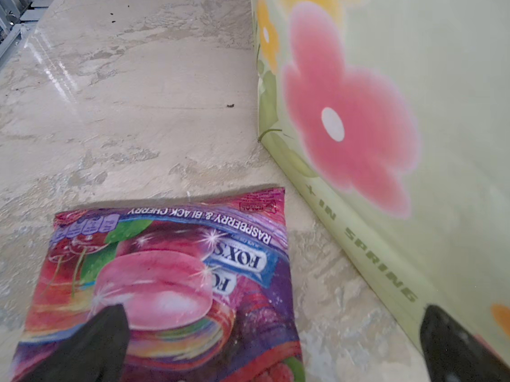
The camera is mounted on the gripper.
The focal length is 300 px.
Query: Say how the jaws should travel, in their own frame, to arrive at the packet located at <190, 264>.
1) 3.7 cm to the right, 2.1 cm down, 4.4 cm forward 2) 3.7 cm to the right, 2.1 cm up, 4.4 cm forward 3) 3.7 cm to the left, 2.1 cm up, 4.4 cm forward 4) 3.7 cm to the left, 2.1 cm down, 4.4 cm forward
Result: 4
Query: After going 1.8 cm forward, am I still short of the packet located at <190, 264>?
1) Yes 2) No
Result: 1
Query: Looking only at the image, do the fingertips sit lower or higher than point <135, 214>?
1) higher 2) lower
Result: 2
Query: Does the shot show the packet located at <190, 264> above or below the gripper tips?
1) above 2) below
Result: 1
